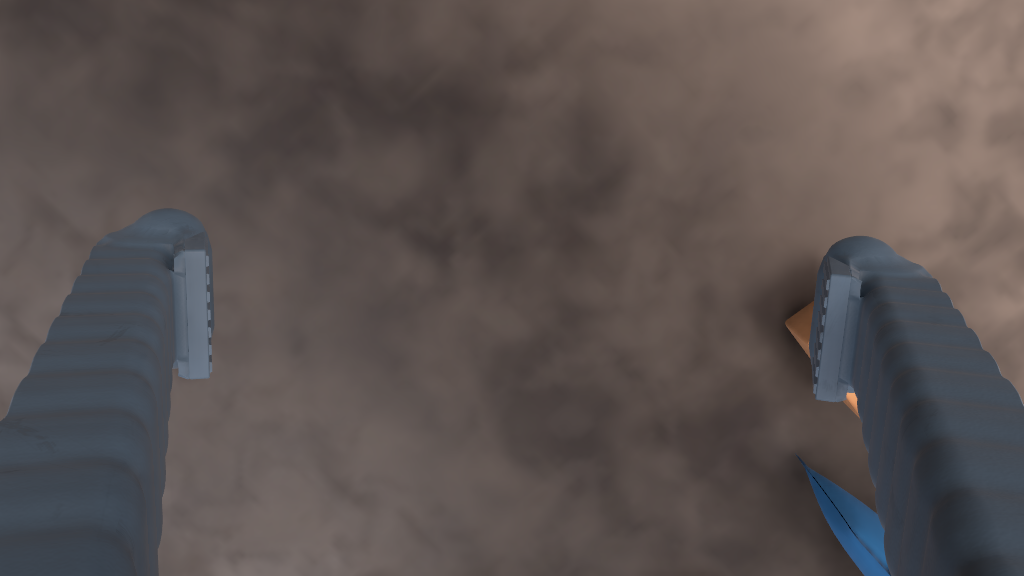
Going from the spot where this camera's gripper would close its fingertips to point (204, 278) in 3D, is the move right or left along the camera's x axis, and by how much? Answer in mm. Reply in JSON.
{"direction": "left", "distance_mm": 87}

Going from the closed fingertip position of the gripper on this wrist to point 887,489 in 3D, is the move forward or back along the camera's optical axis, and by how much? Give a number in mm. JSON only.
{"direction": "back", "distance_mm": 125}

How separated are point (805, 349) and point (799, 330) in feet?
0.052

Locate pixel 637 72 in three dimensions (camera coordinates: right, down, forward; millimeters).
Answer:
(57, -98, 420)

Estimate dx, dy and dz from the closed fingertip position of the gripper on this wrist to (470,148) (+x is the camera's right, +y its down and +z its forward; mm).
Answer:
(-20, -66, 125)

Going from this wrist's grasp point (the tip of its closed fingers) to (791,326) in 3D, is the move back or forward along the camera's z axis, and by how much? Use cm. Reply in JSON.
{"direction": "forward", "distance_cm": 13.3}

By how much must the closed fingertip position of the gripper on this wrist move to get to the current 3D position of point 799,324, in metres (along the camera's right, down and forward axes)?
(0.133, 0.015, 0.129)

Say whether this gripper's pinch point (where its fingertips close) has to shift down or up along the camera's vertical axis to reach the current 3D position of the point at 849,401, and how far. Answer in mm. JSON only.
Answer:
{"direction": "down", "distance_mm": 49}

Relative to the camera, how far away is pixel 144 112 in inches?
16.72

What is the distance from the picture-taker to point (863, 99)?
42.3 centimetres

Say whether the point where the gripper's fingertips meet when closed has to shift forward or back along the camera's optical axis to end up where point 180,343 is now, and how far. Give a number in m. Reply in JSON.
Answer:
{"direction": "back", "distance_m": 0.043}

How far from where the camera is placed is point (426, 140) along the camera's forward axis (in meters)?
0.428

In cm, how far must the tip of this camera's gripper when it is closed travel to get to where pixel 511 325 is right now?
14.6

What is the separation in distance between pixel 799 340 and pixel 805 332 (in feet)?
0.043

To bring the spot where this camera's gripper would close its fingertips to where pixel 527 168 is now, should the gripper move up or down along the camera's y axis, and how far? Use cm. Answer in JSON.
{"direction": "up", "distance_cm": 5.7}

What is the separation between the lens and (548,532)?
473 mm

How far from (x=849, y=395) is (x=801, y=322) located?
40 mm

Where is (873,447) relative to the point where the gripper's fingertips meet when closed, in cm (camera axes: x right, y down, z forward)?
(7.7, 3.3, -10.2)

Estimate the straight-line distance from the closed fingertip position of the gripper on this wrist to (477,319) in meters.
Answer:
0.146

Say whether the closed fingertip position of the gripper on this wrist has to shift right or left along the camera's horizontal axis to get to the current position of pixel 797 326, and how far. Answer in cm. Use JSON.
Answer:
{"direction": "right", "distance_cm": 13.2}
